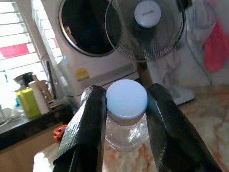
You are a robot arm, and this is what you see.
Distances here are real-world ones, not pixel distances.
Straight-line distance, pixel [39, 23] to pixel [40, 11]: 11.3 cm.
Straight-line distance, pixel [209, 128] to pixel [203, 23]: 54.9 cm.
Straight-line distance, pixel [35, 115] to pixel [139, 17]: 94.4 cm.
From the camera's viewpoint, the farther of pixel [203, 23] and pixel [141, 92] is pixel [203, 23].
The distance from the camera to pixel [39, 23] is 99.9 cm.
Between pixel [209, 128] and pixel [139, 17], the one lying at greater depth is pixel [139, 17].
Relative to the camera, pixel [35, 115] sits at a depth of 102.7 cm.
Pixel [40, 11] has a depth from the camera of 90.5 cm.
